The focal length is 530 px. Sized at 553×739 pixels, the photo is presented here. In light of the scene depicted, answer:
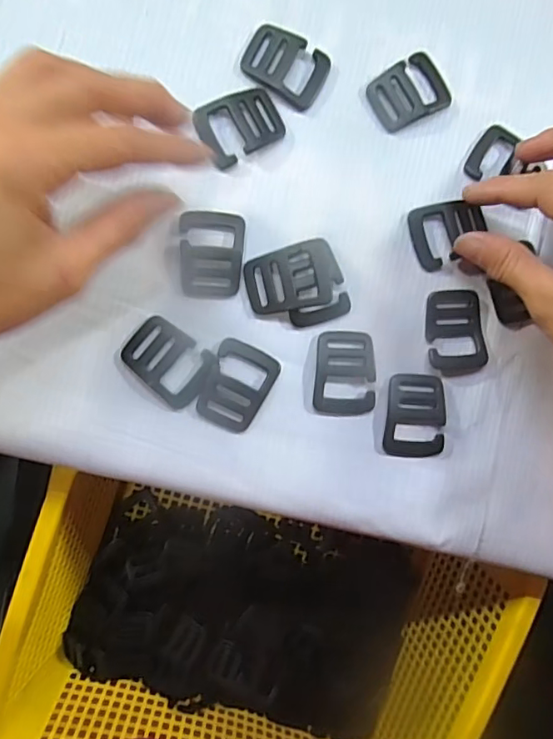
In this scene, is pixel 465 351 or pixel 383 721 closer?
pixel 465 351

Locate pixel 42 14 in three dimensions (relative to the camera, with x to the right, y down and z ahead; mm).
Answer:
(-116, -175, 262)

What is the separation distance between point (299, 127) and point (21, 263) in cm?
16.9

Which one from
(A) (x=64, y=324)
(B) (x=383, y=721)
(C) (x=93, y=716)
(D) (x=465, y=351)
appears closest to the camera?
(A) (x=64, y=324)

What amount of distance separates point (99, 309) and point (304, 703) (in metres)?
0.348

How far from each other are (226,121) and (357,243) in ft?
0.306

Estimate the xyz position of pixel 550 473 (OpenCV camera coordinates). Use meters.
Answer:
(0.152, 0.058, 0.294)

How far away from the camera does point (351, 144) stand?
0.286m

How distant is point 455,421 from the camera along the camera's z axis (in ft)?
0.950

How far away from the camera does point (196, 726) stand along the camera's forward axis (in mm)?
385

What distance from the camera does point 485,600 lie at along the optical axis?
36.3cm

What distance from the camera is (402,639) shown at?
1.382 ft

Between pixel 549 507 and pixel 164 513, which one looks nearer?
pixel 549 507

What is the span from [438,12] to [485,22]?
28 mm

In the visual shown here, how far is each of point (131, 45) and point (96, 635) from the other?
0.383m

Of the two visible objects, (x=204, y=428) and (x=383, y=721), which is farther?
(x=383, y=721)

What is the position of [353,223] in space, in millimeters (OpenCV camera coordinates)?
(41, -78, 284)

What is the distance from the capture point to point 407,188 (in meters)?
0.289

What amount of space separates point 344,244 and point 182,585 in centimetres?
28.3

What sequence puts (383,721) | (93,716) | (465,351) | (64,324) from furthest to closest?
1. (383,721)
2. (93,716)
3. (465,351)
4. (64,324)

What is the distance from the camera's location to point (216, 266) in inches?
10.61

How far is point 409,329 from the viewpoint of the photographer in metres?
0.286

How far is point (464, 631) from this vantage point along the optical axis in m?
0.373
